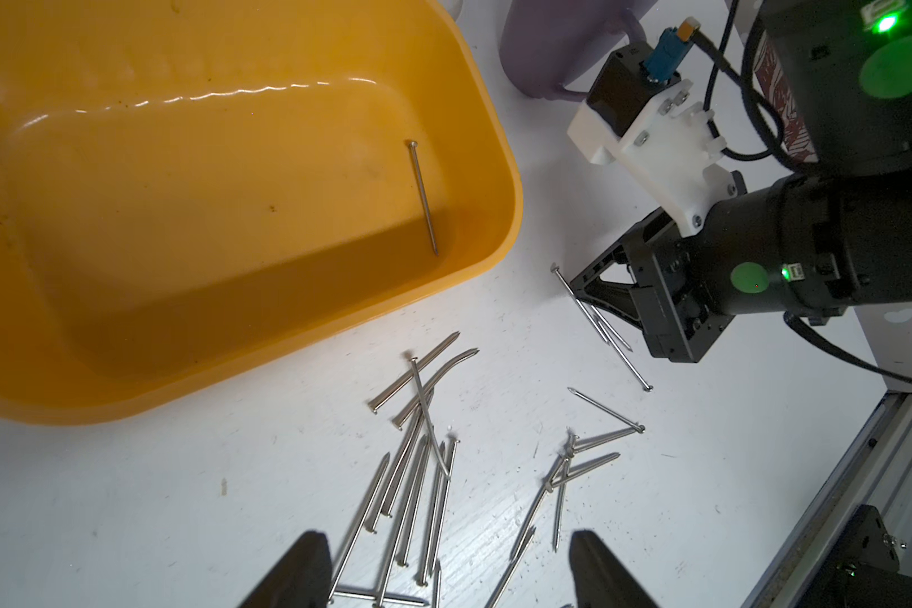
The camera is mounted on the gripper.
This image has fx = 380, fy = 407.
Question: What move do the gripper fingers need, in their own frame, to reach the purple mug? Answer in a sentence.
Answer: The move is 2.9 inches to the right, 5.5 inches up and 10.0 inches forward.

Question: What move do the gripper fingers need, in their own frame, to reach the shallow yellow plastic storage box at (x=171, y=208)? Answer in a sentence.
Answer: The move is 5.8 inches to the left, 2.0 inches up and 5.6 inches forward.

